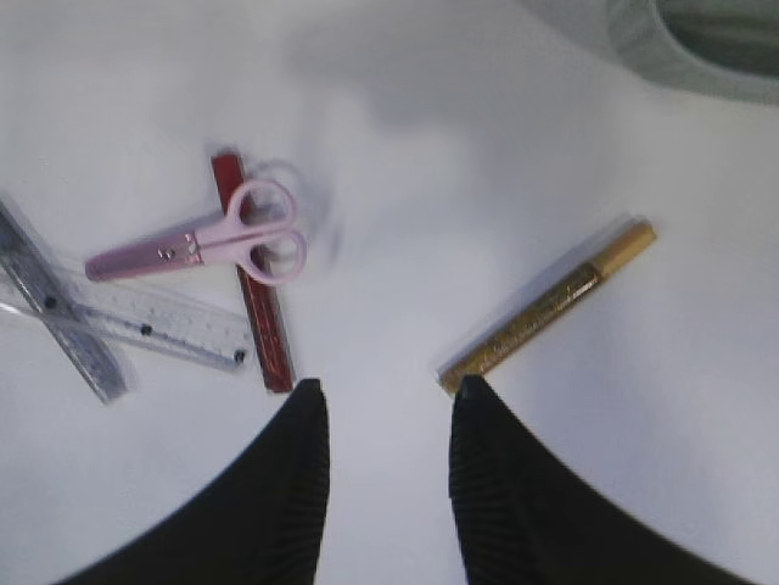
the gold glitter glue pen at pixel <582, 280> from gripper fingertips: 19.8 cm
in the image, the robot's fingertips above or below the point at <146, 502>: above
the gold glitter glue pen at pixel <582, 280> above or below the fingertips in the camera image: above
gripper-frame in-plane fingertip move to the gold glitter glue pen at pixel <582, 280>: 9.9 cm to the right, then 5.4 cm down
